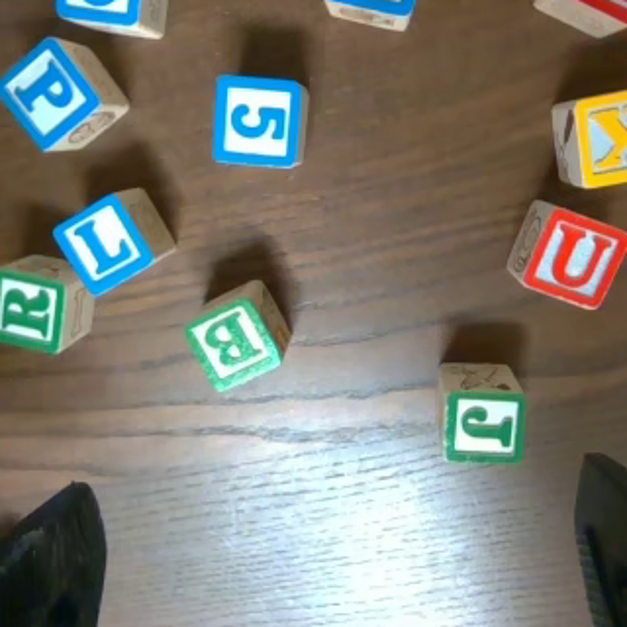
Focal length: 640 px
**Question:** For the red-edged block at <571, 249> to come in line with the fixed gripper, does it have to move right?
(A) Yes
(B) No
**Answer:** B

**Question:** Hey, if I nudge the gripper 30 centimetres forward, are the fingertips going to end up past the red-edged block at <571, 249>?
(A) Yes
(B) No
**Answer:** A

